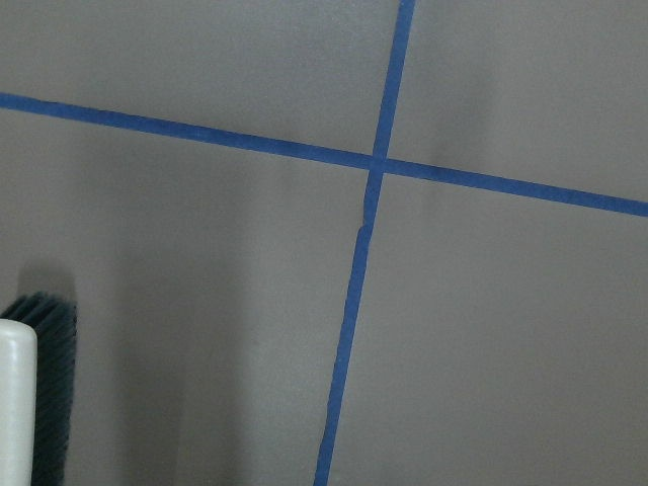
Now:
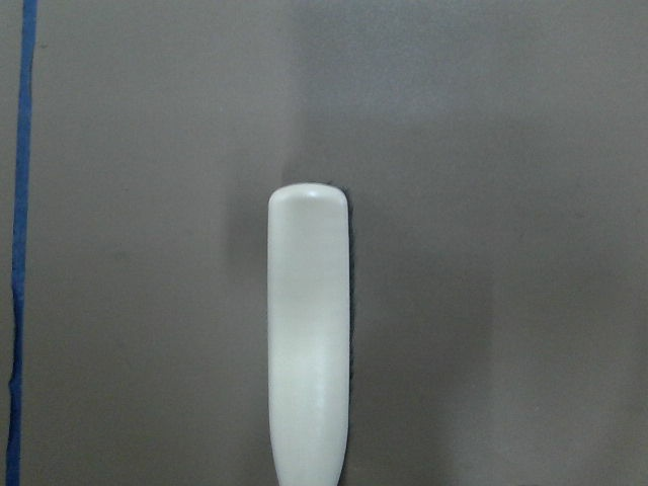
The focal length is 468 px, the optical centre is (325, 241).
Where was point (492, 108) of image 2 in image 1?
[199, 253]
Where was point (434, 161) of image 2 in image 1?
[150, 287]
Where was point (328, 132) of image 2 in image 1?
[65, 249]
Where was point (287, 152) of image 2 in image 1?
[28, 260]
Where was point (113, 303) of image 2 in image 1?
out of view
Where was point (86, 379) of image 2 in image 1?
out of view
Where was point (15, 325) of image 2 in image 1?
out of view
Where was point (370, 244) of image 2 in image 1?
[92, 345]
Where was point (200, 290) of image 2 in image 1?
out of view
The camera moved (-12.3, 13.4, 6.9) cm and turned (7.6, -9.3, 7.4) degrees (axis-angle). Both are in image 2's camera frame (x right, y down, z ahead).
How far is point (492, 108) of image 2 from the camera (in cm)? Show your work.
Match in image 1: (199, 253)
Lens distortion: small
With the camera's turn undone = (199, 253) rotated by (-7.6, 9.3, -7.4) degrees = (283, 326)
Shift in y = 326 − 108 = 218 px
Pixels from centre = 326 − 241 = 85 px
Depth = (focal length × move down − pixels from centre × move ahead) / shift = (468 × 13.4 − 85 × 6.9) / 218 = (6271.2 − 586.5) / 218 = 5684.7 / 218 = 26.1 cm
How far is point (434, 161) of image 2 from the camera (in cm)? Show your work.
Match in image 1: (150, 287)
Lens distortion: small
With the camera's turn undone = (150, 287) rotated by (-7.6, 9.3, -7.4) degrees = (240, 364)
Shift in y = 364 − 161 = 203 px
Pixels from centre = 364 − 241 = 123 px
Depth = (focal length × move down − pixels from centre × move ahead) / shift = (468 × 13.4 − 123 × 6.9) / 203 = (6271.2 − 848.7) / 203 = 5422.5 / 203 = 26.7 cm
